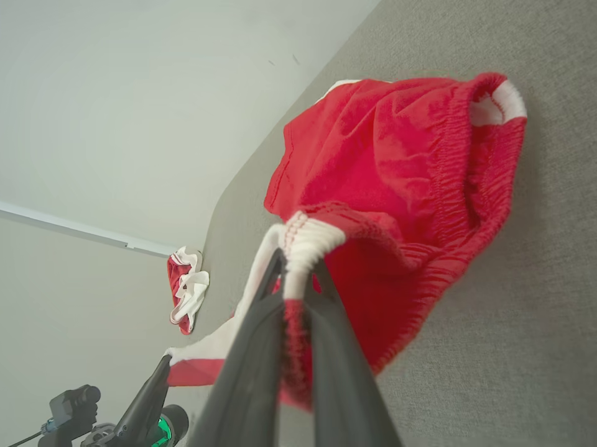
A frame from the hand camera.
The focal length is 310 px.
* **the surface at x=12, y=142 z-depth:** 80.0cm
* **range to the surface at x=86, y=353:** 98.0cm
* **sensor-to-waistband @ x=458, y=168 distance:** 16.3cm
